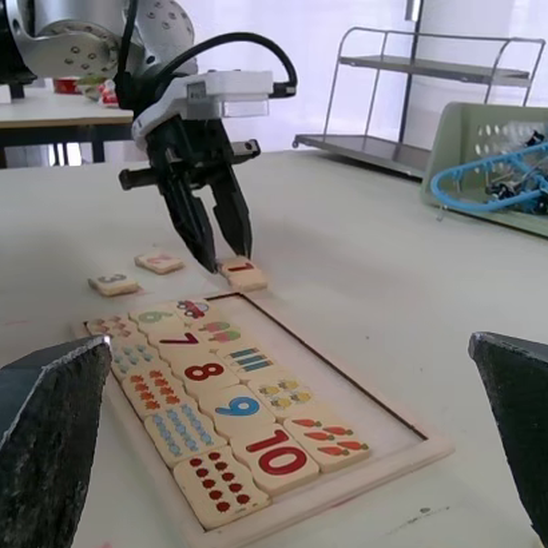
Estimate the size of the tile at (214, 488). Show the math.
Physical size ≈ 2.8 cm
Edges: (188, 502), (249, 471)
Size in the image = √((249 - 188)² + (502 - 471)²) = 68 px
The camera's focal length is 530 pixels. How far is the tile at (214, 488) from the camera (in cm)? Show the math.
Depth = focal length × physical size / size in the image = 530 × 2.8 / 68 = 21.8 cm
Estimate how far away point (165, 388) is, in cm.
27.0
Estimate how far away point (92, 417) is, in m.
0.09
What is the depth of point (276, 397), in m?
0.27
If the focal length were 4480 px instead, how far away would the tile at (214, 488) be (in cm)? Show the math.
Depth = focal length × physical size / size in the image = 4480 × 2.8 / 68 = 184.5 cm
